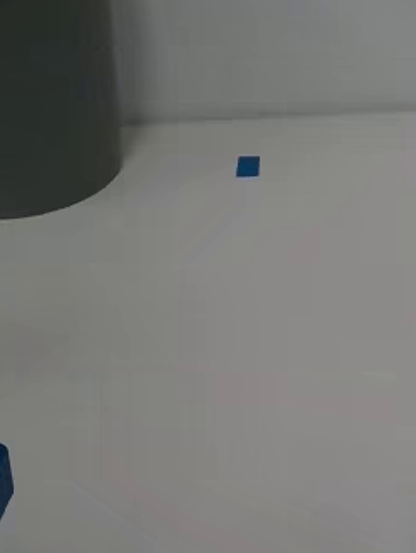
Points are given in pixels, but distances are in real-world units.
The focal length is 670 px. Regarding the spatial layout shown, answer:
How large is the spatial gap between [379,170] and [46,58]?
0.902 ft

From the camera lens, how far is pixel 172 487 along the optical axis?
310 mm

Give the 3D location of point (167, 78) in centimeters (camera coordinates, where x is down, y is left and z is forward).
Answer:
(-19.0, 3.9, 64.4)

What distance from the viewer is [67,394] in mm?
367

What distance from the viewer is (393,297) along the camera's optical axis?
0.410 metres

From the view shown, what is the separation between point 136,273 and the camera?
0.454 m

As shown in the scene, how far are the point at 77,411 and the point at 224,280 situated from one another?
13.4cm

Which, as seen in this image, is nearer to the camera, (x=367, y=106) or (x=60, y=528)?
(x=60, y=528)

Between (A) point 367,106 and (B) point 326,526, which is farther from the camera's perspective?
(A) point 367,106

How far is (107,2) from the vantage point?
50.7 cm

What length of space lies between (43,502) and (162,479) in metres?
0.055

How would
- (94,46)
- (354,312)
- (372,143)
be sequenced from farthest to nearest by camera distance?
1. (372,143)
2. (94,46)
3. (354,312)

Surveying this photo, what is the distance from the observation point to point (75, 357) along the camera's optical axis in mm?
392

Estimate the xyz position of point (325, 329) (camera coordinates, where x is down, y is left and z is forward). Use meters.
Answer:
(0.031, -0.069, 0.390)

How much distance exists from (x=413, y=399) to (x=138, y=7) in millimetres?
439

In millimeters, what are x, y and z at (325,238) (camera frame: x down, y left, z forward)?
(-27, -83, 470)

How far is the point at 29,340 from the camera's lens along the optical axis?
0.408 metres

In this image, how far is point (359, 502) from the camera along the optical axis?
0.293 metres

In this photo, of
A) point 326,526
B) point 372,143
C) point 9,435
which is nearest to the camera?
point 326,526

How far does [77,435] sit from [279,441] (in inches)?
4.01

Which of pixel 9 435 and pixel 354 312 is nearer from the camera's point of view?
pixel 9 435

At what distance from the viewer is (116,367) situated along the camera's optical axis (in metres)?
0.380

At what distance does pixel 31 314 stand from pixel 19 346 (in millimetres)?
30
